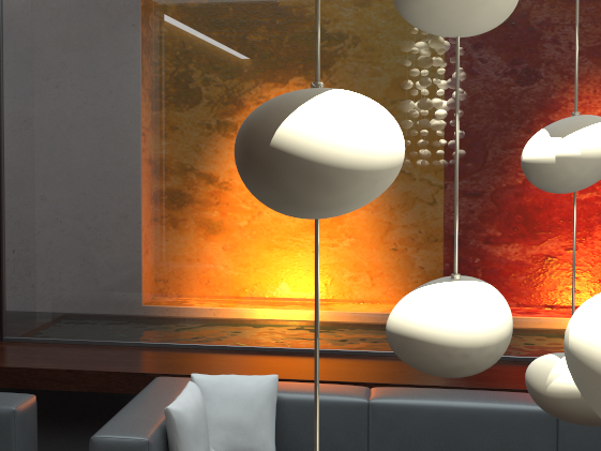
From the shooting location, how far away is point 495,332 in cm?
58

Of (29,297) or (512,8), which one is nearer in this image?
(512,8)

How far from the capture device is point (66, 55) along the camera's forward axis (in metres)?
5.15

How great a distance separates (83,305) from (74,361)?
18.6 inches

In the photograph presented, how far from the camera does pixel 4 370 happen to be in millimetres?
4738

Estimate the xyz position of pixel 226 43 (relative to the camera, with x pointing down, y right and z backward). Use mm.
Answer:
(-977, -396, -5047)

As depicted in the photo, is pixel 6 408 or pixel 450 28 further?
pixel 6 408

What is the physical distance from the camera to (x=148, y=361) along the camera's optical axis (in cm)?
489

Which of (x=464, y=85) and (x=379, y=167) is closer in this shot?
(x=379, y=167)

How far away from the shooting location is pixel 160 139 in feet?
16.8

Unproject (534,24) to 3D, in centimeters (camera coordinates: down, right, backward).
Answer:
(-102, 118, -486)

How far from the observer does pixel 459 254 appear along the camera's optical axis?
5.00 meters

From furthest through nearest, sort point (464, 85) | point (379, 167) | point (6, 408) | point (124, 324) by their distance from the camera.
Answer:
point (124, 324)
point (464, 85)
point (6, 408)
point (379, 167)

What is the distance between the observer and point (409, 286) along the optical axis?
505 centimetres

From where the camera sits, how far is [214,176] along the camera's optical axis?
16.8ft

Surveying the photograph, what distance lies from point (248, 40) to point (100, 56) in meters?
0.83

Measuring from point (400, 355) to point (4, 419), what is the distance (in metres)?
3.52

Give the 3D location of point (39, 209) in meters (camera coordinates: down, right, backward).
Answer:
(-0.09, -1.46, -5.24)

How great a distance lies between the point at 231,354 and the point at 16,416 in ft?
4.91

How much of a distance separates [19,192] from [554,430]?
307cm

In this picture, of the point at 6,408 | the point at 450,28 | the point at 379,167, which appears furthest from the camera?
the point at 6,408

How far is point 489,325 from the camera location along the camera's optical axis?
0.58 meters

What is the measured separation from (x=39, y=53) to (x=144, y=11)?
2.11 feet
